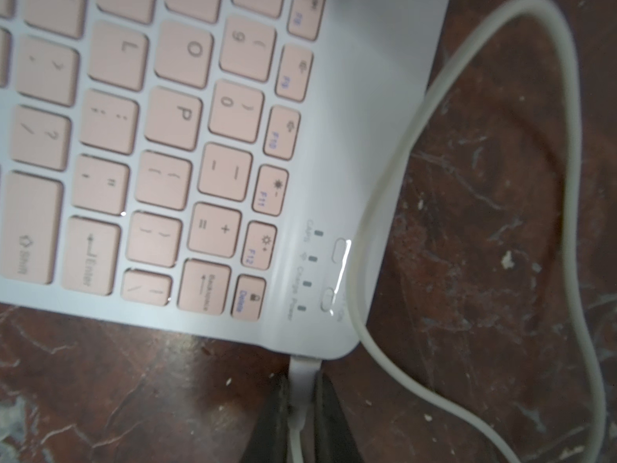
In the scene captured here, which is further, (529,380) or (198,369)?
(529,380)

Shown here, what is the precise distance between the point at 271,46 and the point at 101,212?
68 mm

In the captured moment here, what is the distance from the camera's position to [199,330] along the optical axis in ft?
0.283

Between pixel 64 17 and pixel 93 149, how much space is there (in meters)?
0.032

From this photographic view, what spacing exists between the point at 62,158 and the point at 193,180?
1.41 inches

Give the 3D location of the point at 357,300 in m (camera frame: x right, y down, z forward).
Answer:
(0.017, 0.023, 0.094)

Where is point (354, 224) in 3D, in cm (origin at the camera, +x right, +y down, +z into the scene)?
(1.5, -0.2, 8.9)

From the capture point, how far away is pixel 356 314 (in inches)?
3.70

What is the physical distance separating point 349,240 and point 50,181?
3.58 inches

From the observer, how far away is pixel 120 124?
0.244ft

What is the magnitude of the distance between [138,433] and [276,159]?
102 millimetres

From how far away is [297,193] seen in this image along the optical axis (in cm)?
8.6

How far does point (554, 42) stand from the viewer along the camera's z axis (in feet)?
0.308

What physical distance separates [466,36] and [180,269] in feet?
0.383

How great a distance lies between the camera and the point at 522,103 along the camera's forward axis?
0.312ft

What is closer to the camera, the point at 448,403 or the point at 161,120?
the point at 161,120

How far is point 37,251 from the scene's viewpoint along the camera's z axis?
7.5 centimetres

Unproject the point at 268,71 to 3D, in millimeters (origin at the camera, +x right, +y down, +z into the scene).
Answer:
(-12, -45, 80)

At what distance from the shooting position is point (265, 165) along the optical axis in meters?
0.083

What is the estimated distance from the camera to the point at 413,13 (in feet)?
0.270
